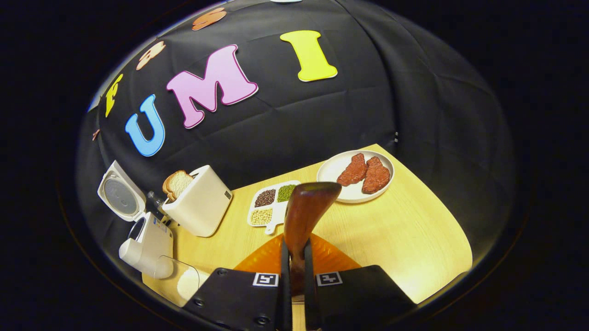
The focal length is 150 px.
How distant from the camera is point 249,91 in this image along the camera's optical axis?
45.9 cm

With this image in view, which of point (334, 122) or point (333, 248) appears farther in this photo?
point (334, 122)

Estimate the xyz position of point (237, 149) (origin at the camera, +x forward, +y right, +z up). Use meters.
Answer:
(0.583, -0.243, 0.092)

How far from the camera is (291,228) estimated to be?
0.320ft

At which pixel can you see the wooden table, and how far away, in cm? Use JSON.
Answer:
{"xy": [405, 230], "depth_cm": 18.8}

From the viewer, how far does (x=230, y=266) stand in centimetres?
24.2

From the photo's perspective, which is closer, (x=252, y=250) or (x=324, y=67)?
(x=252, y=250)

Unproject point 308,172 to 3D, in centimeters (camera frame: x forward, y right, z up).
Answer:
(47.9, 4.2, -1.2)

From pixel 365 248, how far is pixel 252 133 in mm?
558

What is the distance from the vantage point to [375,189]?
28.6 cm

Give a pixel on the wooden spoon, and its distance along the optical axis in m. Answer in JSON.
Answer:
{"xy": [304, 209], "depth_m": 0.089}

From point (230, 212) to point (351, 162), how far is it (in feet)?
1.376

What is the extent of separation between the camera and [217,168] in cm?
61.9

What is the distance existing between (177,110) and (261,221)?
24.63 inches

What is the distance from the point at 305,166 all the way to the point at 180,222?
0.557 meters

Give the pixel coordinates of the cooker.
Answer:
(147,244)

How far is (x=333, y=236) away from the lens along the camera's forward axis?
24.9 centimetres

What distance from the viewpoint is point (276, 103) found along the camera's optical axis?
1.641 ft

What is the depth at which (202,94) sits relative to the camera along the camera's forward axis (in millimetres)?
430

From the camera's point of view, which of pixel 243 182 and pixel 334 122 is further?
pixel 243 182
